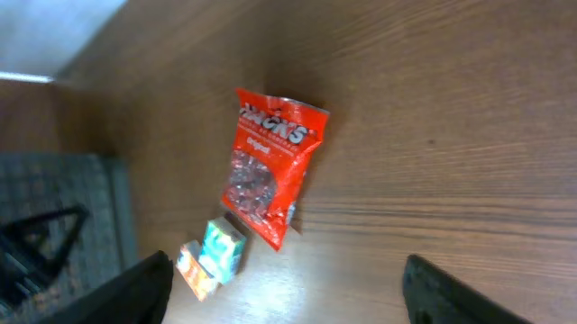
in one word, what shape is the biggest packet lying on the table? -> rectangular
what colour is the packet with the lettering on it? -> the packet is mostly red.
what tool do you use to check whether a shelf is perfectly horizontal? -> a spirit level
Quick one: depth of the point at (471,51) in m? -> 0.218 m
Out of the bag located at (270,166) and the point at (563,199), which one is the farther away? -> The bag located at (270,166)
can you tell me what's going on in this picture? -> a red packet and two smaller items, one teal and white and one orange and white, are lying on a brown wooden surface beside a dark container, with dark gripper tips at the bottom edge.
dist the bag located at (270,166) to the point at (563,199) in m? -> 0.236 m
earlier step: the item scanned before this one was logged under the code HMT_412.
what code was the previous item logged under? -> it was logged under HMT_412.
